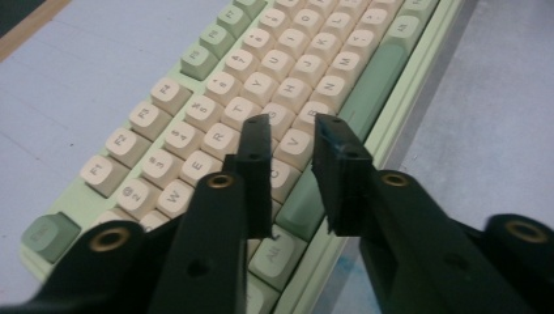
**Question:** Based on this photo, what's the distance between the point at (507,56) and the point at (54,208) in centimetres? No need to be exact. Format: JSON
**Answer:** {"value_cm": 27}

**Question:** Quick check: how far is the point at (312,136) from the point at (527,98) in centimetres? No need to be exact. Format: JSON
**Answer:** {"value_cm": 12}

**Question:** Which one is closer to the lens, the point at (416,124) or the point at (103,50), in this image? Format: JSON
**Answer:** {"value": "point at (416,124)"}

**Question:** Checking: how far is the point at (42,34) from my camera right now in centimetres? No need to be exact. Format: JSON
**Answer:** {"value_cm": 30}

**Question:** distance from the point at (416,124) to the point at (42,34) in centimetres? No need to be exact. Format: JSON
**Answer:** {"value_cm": 37}

